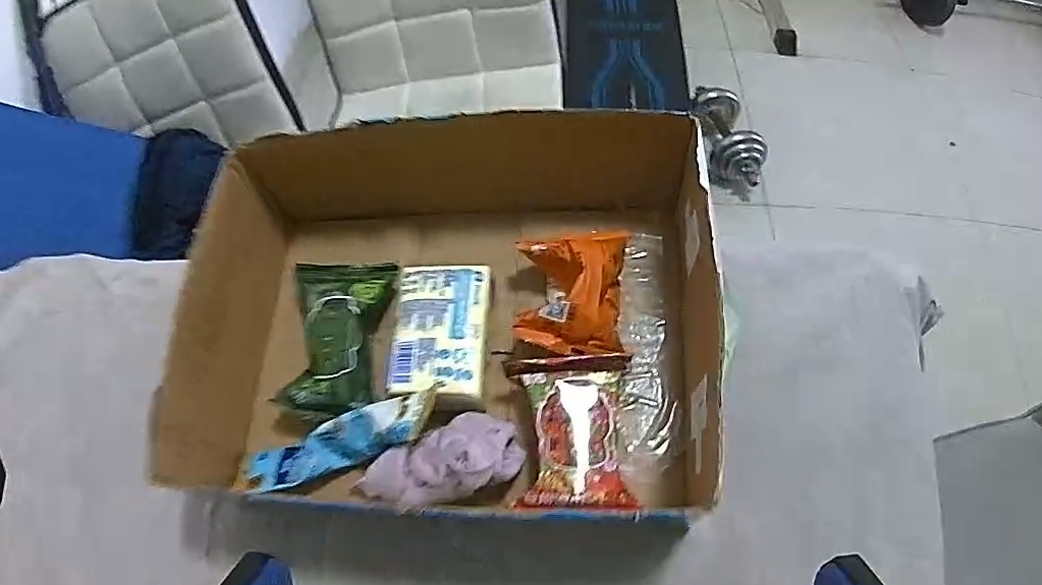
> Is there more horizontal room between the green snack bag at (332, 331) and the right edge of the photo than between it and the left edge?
Yes.
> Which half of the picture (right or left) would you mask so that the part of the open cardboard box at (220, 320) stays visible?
Right.
